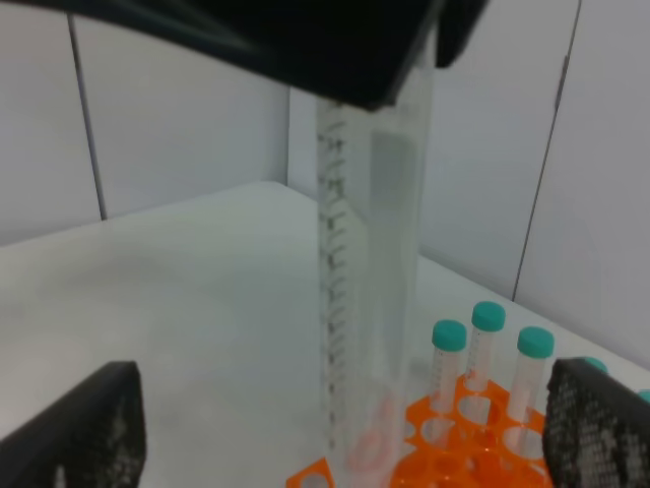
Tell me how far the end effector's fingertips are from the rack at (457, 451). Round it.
Approximately 29 cm
